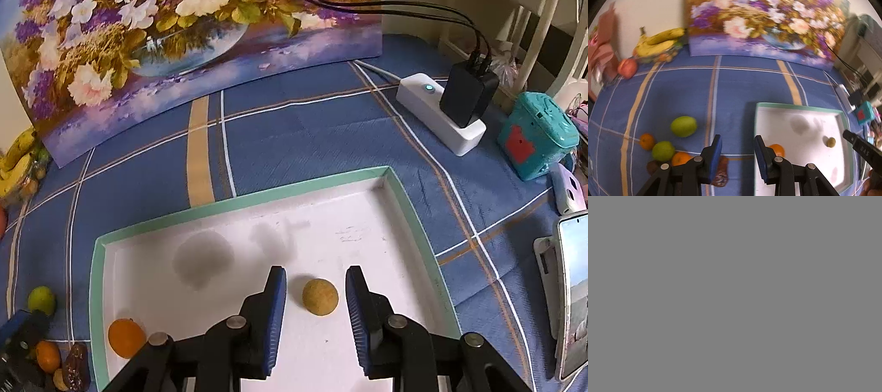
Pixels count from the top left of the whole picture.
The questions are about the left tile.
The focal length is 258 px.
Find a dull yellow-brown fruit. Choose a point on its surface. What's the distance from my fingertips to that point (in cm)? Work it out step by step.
Where the fingertips would meet: pixel (315, 278), depth ≈ 12.9 cm
Dull yellow-brown fruit: pixel (320, 295), depth ≈ 16.7 cm
Ahead = object depth - fingertip depth = 16.7 - 12.9 = 3.8 cm
Right of the fingertips ≈ 0.4 cm
Down from the fingertips ≈ 2.4 cm
Distance = √(ahead² + right² + down²) = √(3.8² + 0.4² + 2.4²) = 4.5 cm
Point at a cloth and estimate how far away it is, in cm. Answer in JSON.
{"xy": [314, 137], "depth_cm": 26.2}
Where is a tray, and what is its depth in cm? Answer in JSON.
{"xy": [247, 201], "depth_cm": 20.5}
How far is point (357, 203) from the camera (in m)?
0.224
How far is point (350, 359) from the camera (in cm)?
16.3
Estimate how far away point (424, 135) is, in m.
0.266
